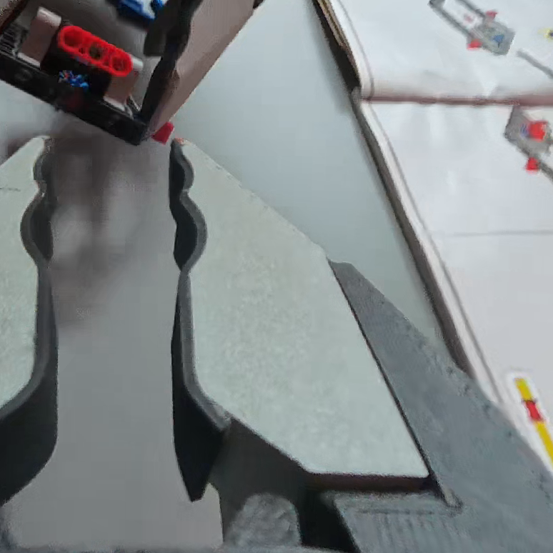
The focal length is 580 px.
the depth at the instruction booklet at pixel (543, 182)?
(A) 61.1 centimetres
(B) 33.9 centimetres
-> (B) 33.9 centimetres
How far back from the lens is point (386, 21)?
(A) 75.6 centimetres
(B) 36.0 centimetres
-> (B) 36.0 centimetres
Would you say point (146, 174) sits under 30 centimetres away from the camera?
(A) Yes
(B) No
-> (A) Yes
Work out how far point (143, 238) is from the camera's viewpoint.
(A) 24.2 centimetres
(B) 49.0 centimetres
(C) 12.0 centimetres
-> (A) 24.2 centimetres
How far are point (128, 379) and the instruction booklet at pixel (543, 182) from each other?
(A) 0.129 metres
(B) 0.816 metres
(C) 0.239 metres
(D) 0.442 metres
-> (C) 0.239 metres
